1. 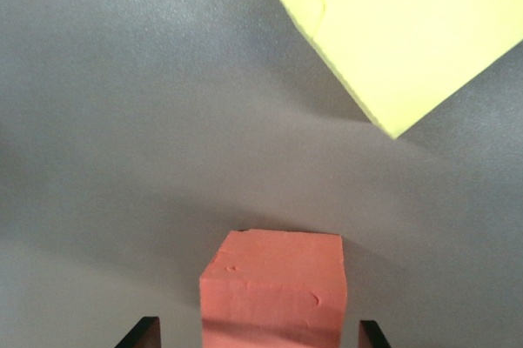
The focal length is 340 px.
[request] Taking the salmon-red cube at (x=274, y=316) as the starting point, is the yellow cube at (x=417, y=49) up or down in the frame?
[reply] Up.
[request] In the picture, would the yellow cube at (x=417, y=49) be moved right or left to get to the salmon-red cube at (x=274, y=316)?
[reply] Left.
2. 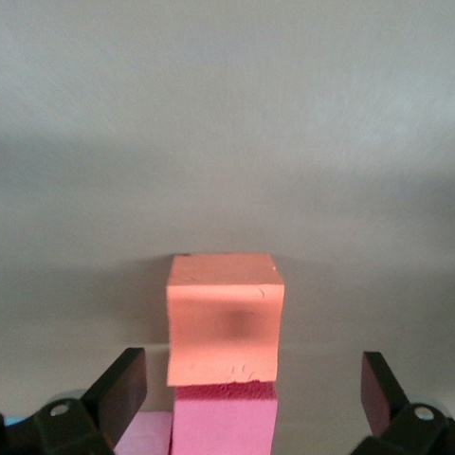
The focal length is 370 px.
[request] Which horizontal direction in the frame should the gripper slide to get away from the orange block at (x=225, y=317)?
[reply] Right.
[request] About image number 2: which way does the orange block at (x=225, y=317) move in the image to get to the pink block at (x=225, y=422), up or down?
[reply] Down.
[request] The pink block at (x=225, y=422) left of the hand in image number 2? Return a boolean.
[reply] True
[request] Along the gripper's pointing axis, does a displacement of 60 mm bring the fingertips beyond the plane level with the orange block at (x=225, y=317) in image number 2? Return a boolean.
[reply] True
